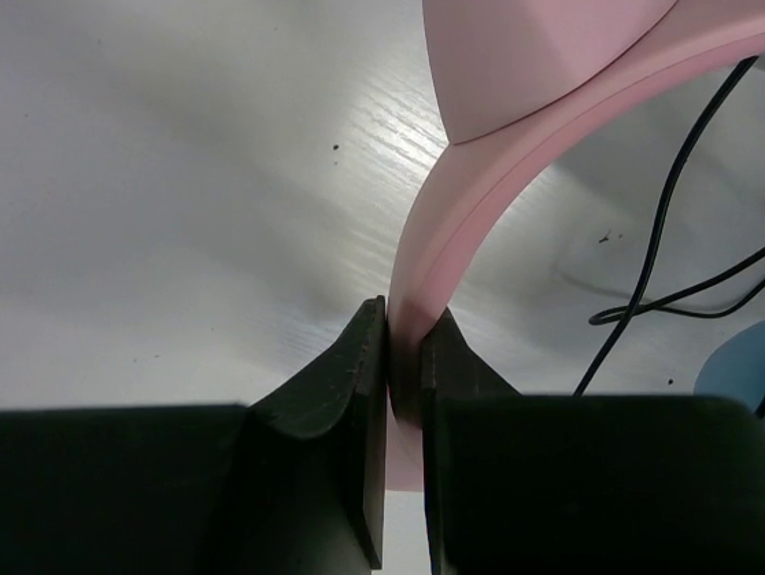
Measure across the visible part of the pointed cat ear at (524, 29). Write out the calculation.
Actual size ~ 4.2 cm
Endpoints: (425, 29), (649, 29)
Size in the image = 649 - 425 = 224 px
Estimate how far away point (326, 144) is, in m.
0.197
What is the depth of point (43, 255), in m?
0.181
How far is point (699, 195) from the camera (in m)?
0.252
